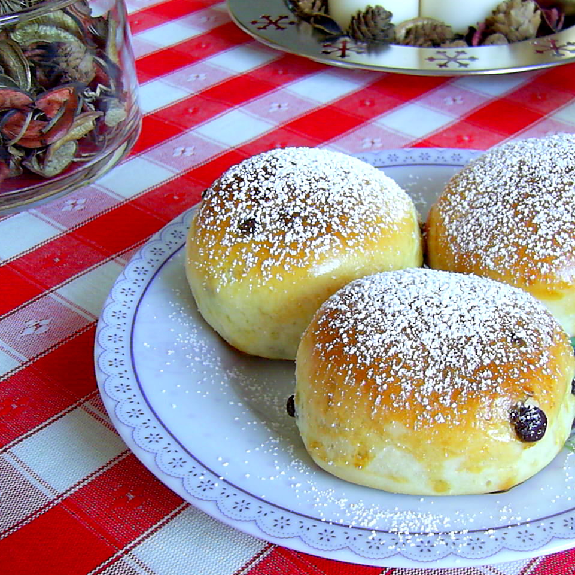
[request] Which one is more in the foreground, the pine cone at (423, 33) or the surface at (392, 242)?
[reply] The surface at (392, 242) is nearer.
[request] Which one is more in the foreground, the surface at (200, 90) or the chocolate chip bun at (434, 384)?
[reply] The chocolate chip bun at (434, 384) is nearer.
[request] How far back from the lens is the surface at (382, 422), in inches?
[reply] Approximately 12.3 in.
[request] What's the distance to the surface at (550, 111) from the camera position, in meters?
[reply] 0.540 m, roughly.
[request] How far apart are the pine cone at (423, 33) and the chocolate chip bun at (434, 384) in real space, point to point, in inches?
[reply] Roughly 11.6 in in a straight line.
